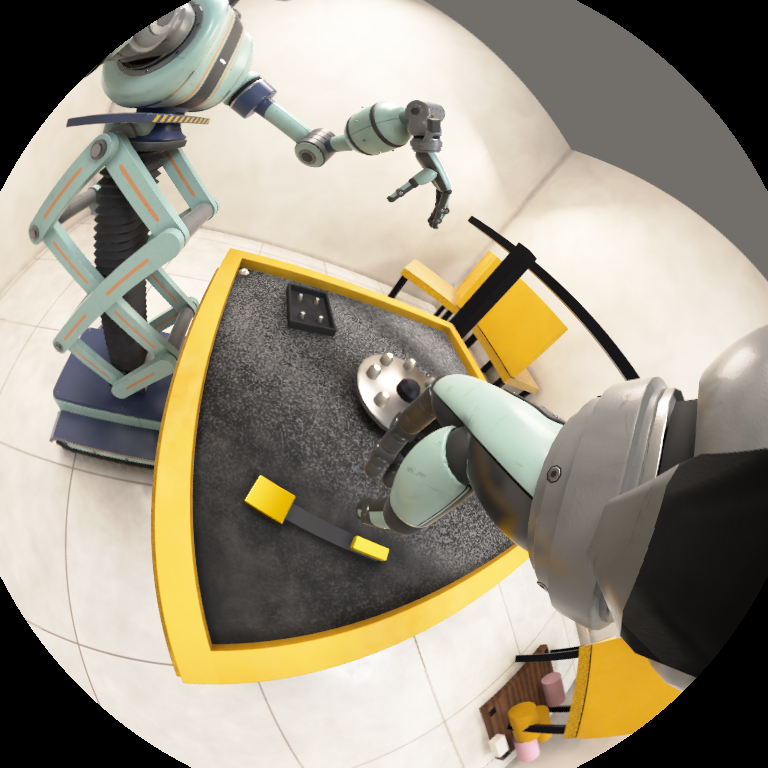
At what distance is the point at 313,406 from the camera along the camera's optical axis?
15.21 inches

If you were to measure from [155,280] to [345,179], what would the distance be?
178.0 centimetres

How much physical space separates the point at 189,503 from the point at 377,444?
0.205 m

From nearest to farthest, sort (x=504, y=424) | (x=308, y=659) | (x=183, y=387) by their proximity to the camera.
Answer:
(x=504, y=424)
(x=308, y=659)
(x=183, y=387)

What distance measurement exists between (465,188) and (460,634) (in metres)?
3.112

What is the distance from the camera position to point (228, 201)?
1.422 meters

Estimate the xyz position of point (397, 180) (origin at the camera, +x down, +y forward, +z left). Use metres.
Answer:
(-1.682, 1.677, -0.112)

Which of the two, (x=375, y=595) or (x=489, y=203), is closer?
(x=375, y=595)

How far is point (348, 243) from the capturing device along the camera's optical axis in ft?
6.806

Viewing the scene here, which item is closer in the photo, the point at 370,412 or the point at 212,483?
the point at 212,483

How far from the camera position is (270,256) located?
174.7cm

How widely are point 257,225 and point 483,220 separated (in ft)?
6.965

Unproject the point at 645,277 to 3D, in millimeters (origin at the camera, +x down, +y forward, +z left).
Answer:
(-777, 1072, -1907)

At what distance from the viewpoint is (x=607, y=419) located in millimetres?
37

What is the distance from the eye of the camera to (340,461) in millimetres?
352

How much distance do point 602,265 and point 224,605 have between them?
2.529 metres

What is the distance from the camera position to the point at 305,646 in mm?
151

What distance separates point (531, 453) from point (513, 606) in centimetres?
162.3

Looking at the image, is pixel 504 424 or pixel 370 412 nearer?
pixel 504 424

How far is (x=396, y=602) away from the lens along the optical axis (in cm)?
24.9

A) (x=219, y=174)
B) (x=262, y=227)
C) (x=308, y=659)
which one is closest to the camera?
(x=308, y=659)

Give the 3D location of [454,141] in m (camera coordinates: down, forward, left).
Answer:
(-2.017, 1.421, -0.586)

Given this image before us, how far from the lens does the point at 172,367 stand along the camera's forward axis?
0.461 m
